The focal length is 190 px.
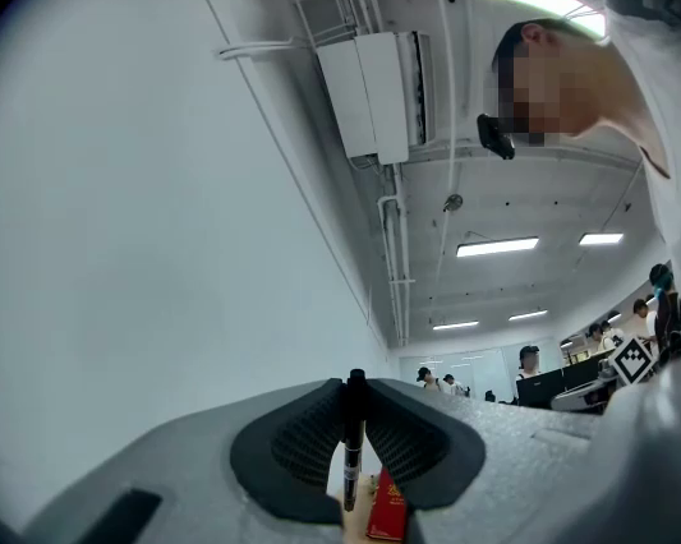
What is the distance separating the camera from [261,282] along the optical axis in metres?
0.63

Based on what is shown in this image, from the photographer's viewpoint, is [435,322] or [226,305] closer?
[226,305]

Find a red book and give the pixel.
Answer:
[386, 515]

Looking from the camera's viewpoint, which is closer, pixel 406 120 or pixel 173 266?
pixel 173 266

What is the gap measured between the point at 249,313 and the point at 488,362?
622.6 centimetres

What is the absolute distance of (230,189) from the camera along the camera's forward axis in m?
0.53

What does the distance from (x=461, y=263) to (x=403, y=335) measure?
2.31m

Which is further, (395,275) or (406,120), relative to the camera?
(395,275)

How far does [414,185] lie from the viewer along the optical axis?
8.130 ft

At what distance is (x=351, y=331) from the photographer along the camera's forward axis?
1676 mm

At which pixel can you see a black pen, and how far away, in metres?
(350, 455), 0.096 metres

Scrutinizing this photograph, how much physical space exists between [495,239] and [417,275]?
1810 millimetres

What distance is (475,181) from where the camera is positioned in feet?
7.49

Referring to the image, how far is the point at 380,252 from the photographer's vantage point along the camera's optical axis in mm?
3425

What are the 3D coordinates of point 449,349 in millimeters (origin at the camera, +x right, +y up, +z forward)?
(3036, -2147, 4647)

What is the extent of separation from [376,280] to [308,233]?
2.74 meters

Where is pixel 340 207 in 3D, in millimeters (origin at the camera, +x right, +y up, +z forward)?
(-3, 667, 1945)

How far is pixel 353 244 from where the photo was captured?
2.32m

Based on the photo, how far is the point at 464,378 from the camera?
421.7cm
